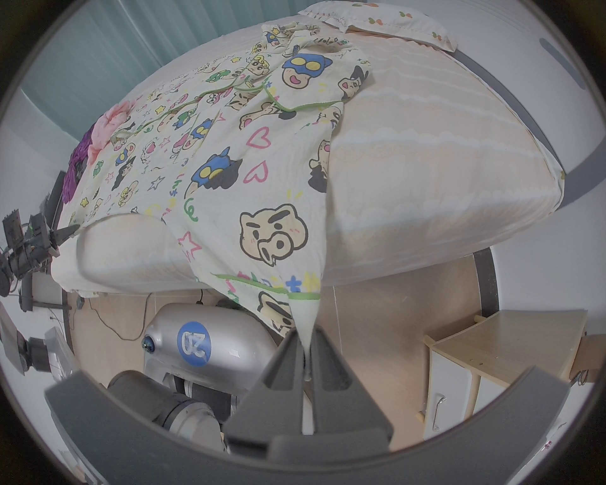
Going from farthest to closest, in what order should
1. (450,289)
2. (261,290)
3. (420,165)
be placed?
(450,289)
(420,165)
(261,290)

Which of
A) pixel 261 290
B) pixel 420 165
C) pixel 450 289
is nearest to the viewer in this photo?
pixel 261 290

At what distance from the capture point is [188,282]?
19.4 centimetres

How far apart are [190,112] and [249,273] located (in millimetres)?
269

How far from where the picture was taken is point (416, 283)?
0.475m

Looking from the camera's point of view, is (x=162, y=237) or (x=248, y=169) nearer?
(x=248, y=169)

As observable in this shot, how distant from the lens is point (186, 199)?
12.2 cm

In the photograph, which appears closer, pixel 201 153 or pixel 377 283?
pixel 201 153

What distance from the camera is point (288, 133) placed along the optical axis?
0.400 ft

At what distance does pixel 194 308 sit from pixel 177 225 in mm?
292

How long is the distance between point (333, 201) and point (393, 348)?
1.849 feet

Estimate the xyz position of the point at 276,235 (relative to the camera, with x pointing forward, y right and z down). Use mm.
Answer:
(101, -16, -5)

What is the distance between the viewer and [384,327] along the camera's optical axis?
46.0cm

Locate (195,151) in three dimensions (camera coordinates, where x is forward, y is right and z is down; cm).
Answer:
(13.6, -11.1, -9.5)

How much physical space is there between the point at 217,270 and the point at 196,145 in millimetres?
138

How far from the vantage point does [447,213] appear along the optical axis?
121mm

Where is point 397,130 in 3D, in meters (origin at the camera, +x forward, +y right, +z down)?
(0.127, 0.094, -0.111)

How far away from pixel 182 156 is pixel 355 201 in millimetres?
187

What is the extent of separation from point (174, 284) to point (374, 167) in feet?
0.985

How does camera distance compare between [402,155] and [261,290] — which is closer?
[261,290]

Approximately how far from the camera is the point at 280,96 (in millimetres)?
129

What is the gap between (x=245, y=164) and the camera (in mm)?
119
